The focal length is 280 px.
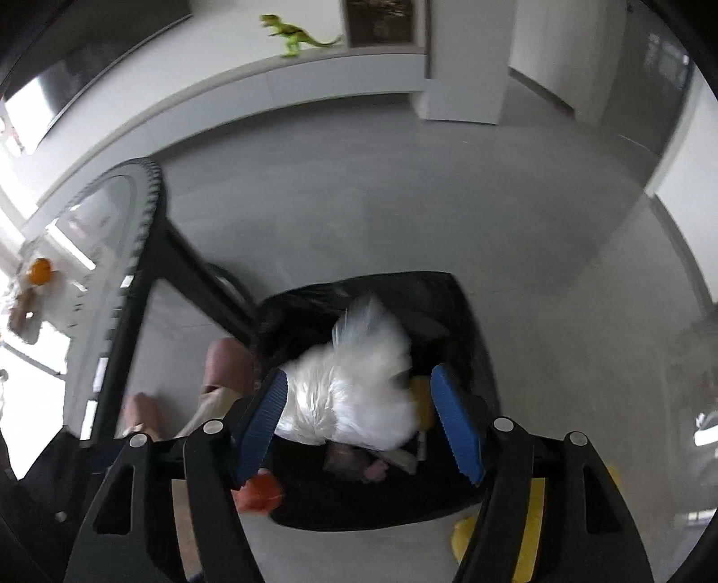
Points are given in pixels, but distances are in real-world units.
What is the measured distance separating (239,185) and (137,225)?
0.81 m

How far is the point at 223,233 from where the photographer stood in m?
0.83

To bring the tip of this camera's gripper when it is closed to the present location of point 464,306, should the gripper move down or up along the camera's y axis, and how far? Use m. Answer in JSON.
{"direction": "up", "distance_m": 0.032}

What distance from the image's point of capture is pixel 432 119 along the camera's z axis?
3.570 ft

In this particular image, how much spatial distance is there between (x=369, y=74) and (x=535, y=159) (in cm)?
81.4

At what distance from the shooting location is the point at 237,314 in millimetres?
467

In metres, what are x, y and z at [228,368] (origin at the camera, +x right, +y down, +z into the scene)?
(-0.284, 0.143, 0.538)

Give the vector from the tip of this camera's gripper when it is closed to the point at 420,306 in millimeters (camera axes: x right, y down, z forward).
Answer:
(89, -31, 269)

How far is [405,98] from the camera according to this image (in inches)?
48.53

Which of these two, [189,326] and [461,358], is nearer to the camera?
[461,358]

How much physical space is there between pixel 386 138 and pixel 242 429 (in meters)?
1.20

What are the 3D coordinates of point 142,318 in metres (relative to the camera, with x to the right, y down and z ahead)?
(-0.217, 0.015, 0.214)

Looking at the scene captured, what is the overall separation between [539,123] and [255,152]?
160.9 centimetres

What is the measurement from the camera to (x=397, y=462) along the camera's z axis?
45.1cm

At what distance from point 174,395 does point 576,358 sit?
1.07 meters

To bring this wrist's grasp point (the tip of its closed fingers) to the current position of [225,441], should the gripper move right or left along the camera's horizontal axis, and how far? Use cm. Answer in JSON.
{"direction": "left", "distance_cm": 4.2}

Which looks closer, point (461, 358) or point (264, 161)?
point (461, 358)

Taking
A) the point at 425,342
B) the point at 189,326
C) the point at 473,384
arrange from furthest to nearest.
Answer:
the point at 189,326
the point at 425,342
the point at 473,384

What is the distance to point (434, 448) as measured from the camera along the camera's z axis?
0.45 meters

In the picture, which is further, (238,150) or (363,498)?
(238,150)

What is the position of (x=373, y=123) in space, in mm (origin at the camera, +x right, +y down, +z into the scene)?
(68, -836, 1086)

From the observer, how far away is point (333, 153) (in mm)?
979

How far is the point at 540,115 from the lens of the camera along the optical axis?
1.20 metres

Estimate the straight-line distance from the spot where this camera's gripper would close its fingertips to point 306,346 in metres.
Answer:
0.32

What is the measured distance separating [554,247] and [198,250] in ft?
3.83

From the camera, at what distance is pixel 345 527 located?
0.899 ft

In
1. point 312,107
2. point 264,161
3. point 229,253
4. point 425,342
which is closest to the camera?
point 425,342
